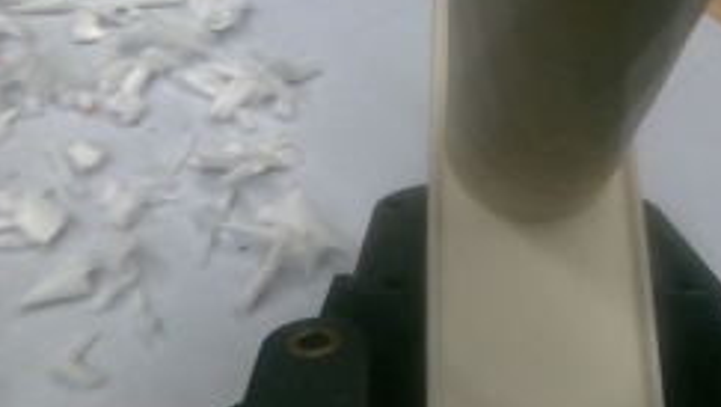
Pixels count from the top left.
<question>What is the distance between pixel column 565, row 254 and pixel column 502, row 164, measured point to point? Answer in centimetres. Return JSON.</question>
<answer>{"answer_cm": 1.4}</answer>
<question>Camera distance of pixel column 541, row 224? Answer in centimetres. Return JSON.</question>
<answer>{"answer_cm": 8.4}</answer>
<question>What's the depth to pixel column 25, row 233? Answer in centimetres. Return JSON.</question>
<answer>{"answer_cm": 22.9}</answer>
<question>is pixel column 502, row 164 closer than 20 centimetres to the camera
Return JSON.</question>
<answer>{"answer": true}</answer>
